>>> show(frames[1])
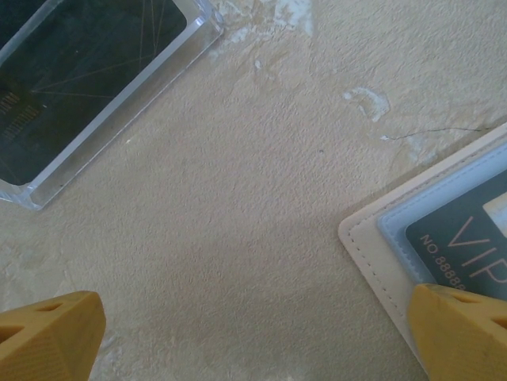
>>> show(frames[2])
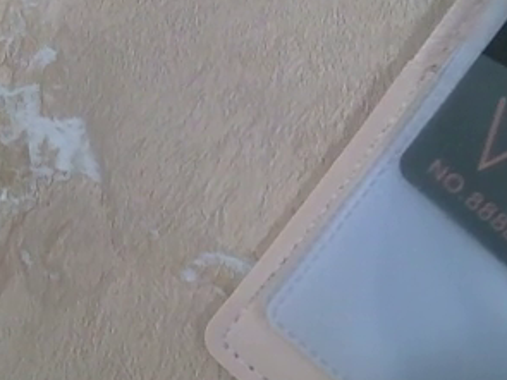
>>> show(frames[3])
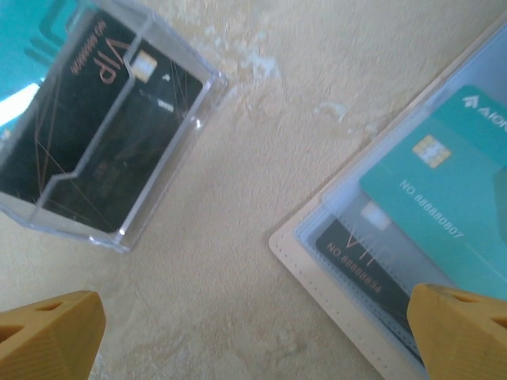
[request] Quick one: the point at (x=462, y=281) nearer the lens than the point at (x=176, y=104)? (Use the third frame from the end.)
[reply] yes
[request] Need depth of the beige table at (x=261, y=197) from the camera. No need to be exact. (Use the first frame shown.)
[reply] The depth is 108 millimeters.
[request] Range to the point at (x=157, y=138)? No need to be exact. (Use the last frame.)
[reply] About 153 millimeters from the camera.
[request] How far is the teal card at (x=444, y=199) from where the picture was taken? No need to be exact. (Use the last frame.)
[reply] Looks like 114 millimeters.
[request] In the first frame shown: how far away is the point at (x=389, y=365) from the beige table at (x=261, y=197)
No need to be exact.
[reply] Looks like 67 millimeters.
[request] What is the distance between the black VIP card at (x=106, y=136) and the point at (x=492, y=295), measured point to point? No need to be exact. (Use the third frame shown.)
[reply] Best guess: 163 millimeters.
